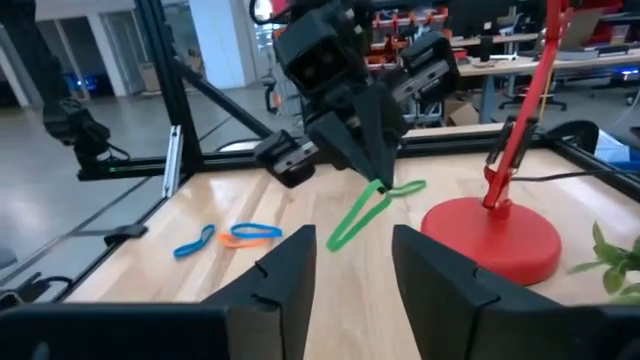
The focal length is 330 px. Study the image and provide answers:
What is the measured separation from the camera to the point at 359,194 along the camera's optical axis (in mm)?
528

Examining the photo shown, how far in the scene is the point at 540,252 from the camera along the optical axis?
32.5cm

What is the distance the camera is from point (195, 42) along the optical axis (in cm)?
482.3

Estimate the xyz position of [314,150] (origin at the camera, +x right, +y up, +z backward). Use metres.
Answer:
(-0.006, 0.028, -0.287)

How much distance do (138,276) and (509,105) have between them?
13.124 feet

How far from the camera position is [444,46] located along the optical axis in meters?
0.250

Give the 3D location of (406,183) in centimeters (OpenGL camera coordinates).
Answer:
(14.4, -0.3, -54.7)

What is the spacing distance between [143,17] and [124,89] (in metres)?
5.377

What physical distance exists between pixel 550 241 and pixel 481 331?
1.157 feet

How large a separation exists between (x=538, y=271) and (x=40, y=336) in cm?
37.8

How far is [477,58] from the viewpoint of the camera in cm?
224.1

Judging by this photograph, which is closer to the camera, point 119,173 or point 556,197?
point 556,197

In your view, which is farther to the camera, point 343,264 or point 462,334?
point 343,264

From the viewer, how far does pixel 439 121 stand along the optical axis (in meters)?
2.102

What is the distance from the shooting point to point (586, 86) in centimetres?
344.8

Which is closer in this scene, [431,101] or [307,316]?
[307,316]

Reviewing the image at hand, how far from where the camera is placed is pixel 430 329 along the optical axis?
0.255 feet
